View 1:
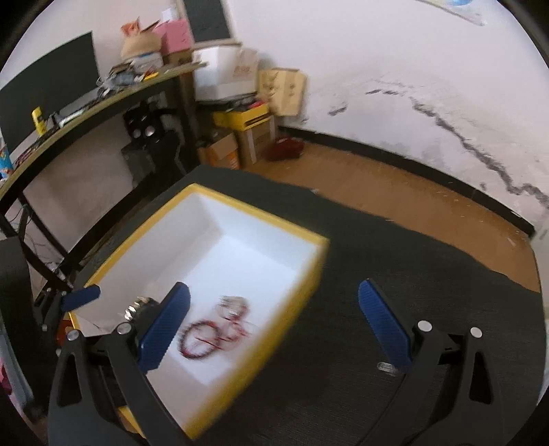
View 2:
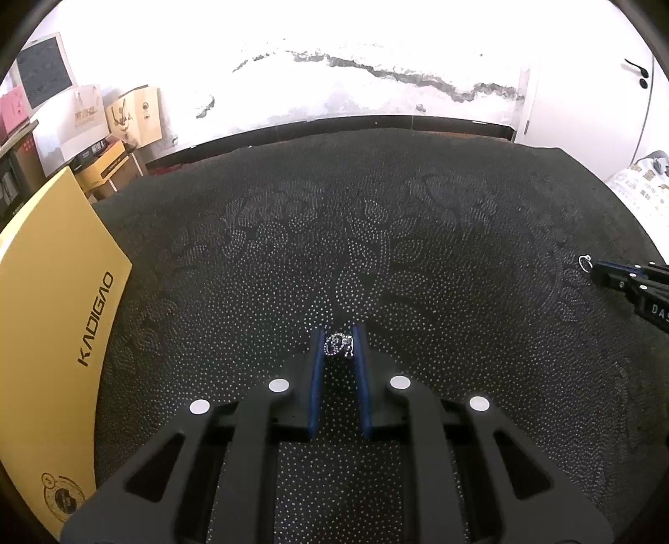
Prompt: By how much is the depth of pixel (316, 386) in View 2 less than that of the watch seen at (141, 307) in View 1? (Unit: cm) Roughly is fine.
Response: 17

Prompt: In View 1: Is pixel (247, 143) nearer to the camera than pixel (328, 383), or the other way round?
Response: pixel (328, 383)

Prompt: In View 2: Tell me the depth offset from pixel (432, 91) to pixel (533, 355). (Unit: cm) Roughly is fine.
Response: -104

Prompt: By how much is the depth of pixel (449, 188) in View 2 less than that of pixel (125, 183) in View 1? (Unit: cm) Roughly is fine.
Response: 87

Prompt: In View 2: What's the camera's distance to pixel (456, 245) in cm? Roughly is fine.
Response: 17

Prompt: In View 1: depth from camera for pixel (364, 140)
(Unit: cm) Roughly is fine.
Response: 133

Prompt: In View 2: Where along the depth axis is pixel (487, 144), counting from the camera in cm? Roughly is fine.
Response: 29

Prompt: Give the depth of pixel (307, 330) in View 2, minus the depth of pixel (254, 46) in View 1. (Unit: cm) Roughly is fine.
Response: -104

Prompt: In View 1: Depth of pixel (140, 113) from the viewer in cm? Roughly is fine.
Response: 76

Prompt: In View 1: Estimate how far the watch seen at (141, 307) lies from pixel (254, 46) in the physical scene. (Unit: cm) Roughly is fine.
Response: 176

